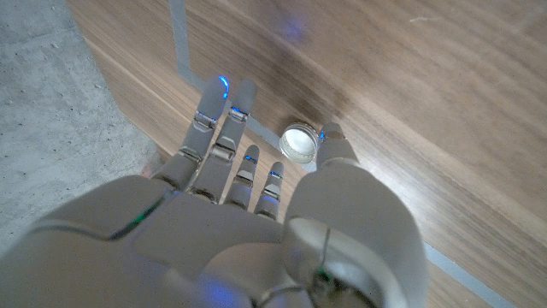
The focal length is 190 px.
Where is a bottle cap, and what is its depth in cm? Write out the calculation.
Position in the image: (297, 144)
Endpoints: (294, 161), (303, 123)
Size in the image = sqrt((303 - 294)**2 + (161 - 123)**2) = 39 px
Physical size ~ 3.9 cm
Distance = focal length * physical size / size in the image = 190 * 3.9 / 39 = 19.0 cm
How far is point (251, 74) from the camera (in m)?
0.173
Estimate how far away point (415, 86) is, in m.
0.114
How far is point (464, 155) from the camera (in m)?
0.122
